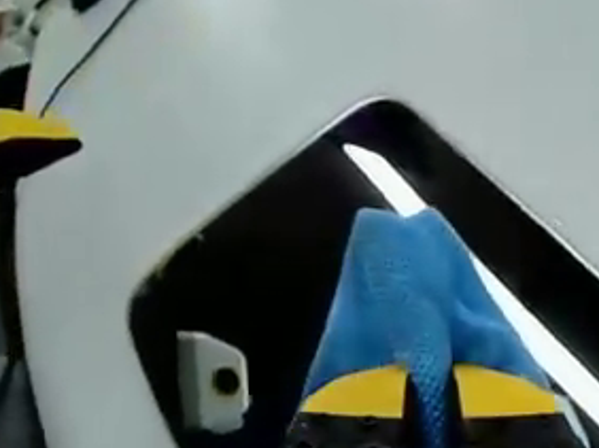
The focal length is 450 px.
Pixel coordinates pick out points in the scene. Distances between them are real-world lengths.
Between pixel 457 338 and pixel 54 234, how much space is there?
0.256 meters

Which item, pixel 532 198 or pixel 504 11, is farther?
pixel 504 11

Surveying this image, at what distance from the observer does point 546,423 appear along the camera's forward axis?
7.4cm

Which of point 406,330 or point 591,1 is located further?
point 591,1

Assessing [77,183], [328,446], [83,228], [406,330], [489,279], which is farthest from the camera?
[77,183]

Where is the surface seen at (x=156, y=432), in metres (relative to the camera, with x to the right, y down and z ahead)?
(-0.066, 0.089, 0.172)

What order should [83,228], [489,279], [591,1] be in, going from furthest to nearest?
[83,228] → [591,1] → [489,279]

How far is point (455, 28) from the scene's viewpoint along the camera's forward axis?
0.640 feet

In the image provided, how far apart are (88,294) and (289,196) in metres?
0.130

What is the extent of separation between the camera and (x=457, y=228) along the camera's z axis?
0.149 m

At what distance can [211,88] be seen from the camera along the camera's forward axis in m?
0.252

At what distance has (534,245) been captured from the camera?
13.4 centimetres

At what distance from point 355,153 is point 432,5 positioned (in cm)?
10.1

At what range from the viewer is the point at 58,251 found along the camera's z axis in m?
0.253

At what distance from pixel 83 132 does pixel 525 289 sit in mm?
303

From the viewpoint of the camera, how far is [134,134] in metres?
0.267

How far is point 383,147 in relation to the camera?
7.00 inches

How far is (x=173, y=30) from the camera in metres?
0.312

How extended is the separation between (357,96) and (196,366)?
5.43 inches

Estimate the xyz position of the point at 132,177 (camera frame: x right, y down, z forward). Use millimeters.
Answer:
(-98, -24, 248)

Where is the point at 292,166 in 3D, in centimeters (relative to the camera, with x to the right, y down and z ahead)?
(-0.3, -2.5, 19.5)

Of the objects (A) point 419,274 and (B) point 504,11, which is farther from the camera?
(B) point 504,11

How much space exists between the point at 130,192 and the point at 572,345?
0.739 ft
